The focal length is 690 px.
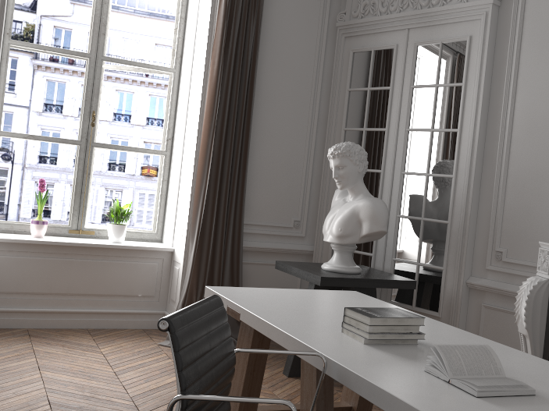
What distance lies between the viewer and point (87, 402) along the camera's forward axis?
3.94 m

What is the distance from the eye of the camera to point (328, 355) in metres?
2.36

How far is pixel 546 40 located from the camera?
4419mm

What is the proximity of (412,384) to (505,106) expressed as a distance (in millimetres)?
3051

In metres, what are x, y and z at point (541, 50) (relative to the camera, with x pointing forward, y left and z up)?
(4.44, -1.77, 1.03)

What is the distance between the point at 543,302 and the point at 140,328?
3.34 meters

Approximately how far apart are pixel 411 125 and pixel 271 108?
1247 mm

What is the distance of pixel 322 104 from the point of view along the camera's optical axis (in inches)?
236

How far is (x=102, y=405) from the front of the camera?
12.8ft

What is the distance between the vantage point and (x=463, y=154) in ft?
15.8

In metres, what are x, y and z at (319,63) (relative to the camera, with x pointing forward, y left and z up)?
(5.95, -0.39, 1.23)

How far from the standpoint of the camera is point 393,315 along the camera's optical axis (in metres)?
2.66

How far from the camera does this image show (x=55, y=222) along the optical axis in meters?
8.64

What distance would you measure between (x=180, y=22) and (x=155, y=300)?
243 centimetres

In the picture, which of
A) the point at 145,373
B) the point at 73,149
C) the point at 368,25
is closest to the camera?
the point at 145,373

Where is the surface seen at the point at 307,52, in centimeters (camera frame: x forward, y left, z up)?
(590, -28, 132)

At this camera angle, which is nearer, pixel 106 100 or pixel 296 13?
pixel 296 13

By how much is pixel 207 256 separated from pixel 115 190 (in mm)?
3710

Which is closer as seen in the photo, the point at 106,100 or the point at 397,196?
the point at 397,196

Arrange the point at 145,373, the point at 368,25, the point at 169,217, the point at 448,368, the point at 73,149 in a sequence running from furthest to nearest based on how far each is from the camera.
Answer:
the point at 73,149, the point at 169,217, the point at 368,25, the point at 145,373, the point at 448,368

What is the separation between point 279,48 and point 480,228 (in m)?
2.30

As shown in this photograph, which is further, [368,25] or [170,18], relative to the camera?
[170,18]

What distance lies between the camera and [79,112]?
8640 millimetres
